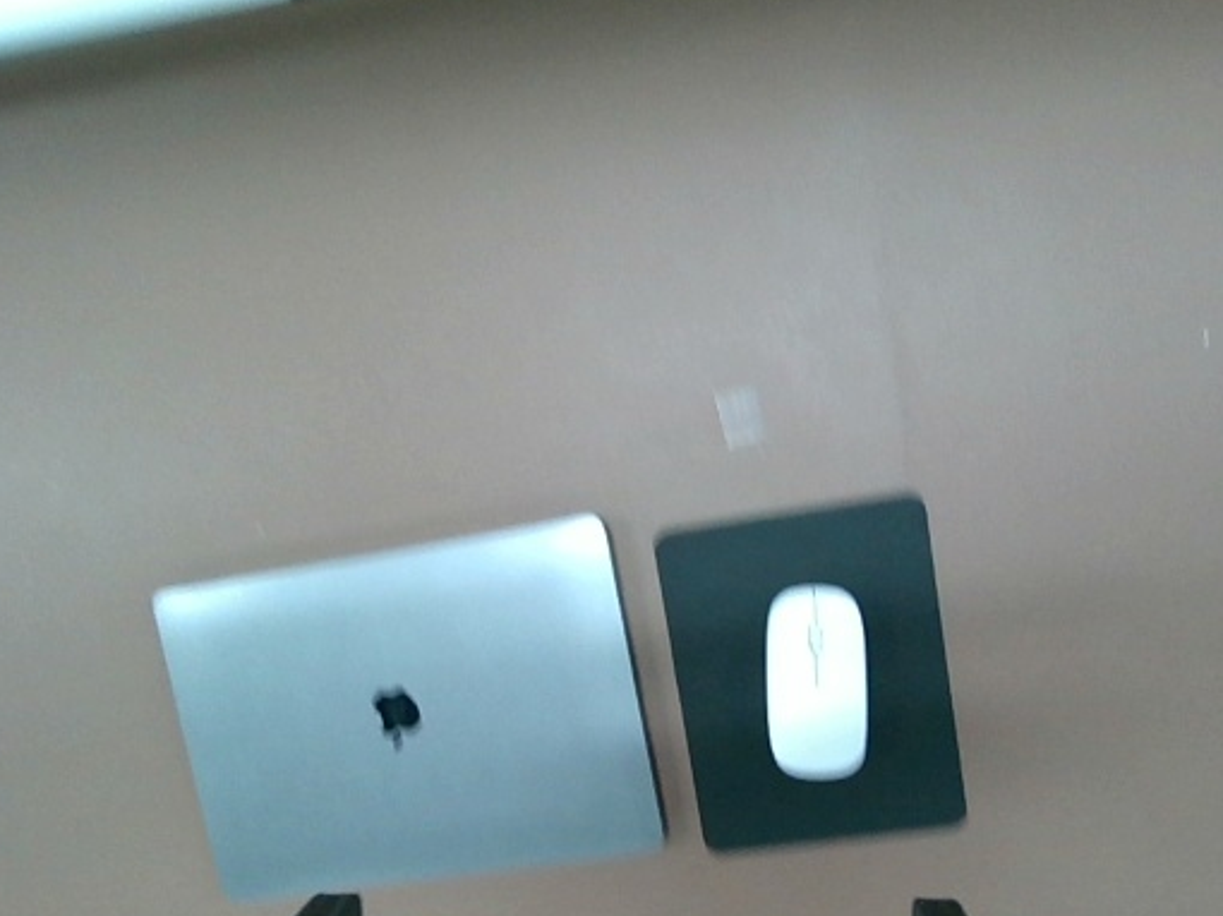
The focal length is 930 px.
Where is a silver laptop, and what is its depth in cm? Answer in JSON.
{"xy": [416, 713], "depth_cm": 58.7}
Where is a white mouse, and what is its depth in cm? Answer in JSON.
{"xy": [816, 641], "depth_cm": 54.6}
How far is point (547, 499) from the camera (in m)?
0.571
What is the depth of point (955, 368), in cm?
53.5
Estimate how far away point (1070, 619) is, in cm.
54.5
